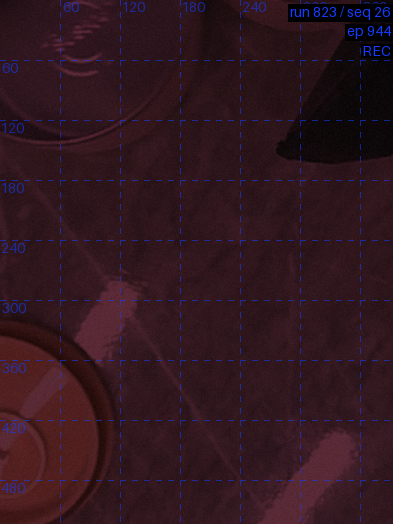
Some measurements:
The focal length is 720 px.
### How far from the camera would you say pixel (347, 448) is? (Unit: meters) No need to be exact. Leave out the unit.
0.36

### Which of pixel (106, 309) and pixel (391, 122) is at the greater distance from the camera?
pixel (106, 309)

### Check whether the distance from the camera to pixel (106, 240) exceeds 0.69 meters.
Nope.

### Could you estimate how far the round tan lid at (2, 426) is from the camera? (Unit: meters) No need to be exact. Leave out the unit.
0.36

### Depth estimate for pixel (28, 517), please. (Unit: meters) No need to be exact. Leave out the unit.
0.37

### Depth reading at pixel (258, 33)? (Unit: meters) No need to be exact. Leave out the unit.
0.35

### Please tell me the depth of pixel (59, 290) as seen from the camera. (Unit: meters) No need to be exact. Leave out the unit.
0.37

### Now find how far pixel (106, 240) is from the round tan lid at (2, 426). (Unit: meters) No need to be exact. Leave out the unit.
0.11

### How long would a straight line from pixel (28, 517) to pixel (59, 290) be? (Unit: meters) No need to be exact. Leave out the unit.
0.12

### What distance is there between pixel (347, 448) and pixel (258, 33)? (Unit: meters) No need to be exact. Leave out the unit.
0.21

